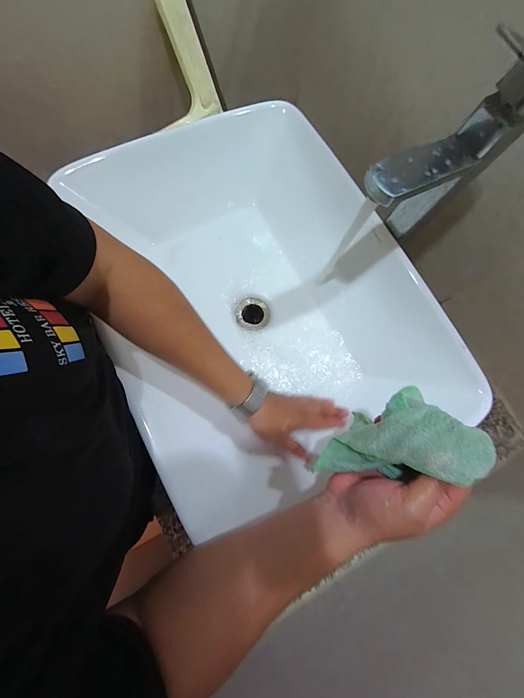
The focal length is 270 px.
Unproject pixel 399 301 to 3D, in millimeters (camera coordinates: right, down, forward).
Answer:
(207, -74, 430)

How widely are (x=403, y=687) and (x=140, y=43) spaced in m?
0.834

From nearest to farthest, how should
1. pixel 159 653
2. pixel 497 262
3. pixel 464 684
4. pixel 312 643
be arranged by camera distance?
pixel 159 653, pixel 464 684, pixel 312 643, pixel 497 262

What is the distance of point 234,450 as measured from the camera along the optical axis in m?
0.382

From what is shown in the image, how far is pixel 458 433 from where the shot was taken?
20.0 centimetres

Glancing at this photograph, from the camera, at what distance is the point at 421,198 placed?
35.5 centimetres

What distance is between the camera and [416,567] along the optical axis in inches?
14.31

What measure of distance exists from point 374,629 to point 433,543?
13.3 centimetres

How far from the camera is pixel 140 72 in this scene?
1.382ft

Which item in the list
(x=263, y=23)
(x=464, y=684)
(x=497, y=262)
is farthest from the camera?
(x=263, y=23)

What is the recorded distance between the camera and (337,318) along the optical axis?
46.9 centimetres

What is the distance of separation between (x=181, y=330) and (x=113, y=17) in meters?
0.468

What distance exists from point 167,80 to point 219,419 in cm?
56.1

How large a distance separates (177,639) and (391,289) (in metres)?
0.471

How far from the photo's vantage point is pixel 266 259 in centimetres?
48.1

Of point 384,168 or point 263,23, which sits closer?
point 384,168

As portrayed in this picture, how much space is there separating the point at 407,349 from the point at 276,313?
0.212m

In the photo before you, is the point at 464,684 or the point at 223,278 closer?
the point at 464,684

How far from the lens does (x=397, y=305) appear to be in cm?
43.3

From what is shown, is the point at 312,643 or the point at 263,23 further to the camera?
the point at 263,23

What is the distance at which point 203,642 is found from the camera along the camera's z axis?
0.216 meters

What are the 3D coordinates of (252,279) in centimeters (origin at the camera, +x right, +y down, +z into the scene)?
(-2.0, -12.3, 47.5)

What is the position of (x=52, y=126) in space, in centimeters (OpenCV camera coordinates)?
(-34.7, -36.7, 42.3)
